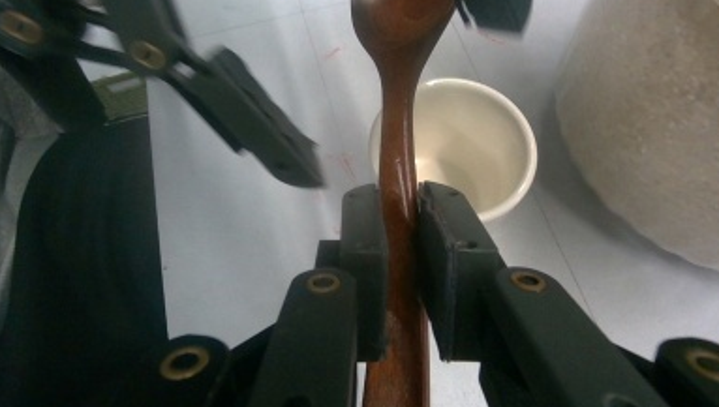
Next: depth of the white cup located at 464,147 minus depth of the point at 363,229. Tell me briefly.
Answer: Around 11.0 centimeters deeper.
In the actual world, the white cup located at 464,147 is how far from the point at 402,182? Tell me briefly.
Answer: Around 10.5 centimeters.
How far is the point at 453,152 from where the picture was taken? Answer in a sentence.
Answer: That's 20.0 centimeters.
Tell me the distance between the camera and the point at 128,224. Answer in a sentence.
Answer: It's about 30.0 centimeters away.
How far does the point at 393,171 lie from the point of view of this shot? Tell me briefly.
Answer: Somewhere near 9.8 centimeters.
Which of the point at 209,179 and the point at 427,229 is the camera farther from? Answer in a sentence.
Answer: I think the point at 209,179.
